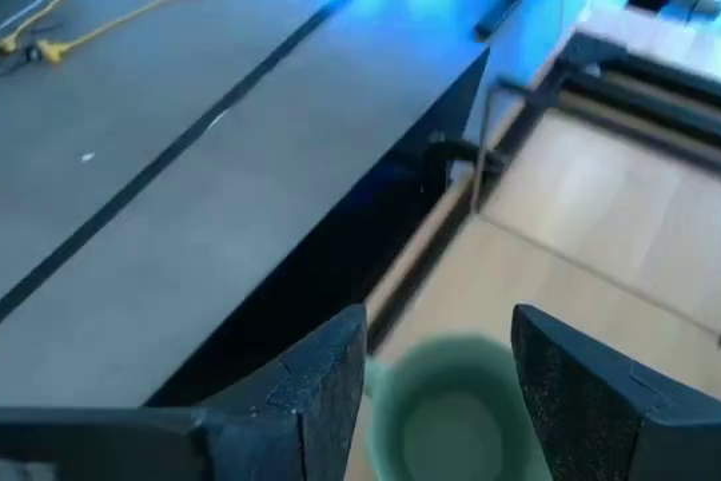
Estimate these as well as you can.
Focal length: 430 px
### Operator check: the green mug at (461,374) left or right of TCP?
Right, no doubt.

### What is the distance between the camera and the green mug at (461,374)? (Unit: m)
It's roughly 0.223 metres from the lens.

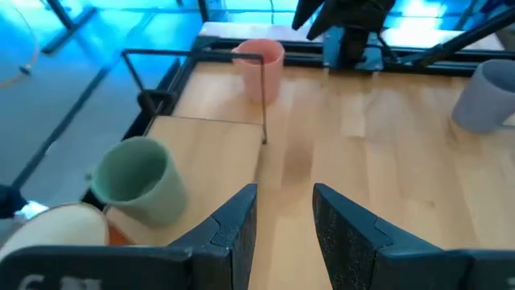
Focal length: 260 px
### Operator check: the green mug at (137,184) left or right of TCP?
Left, no doubt.

### What is the distance between the camera and the green mug at (137,184)? (Unit: m)
It's roughly 0.348 metres from the lens.

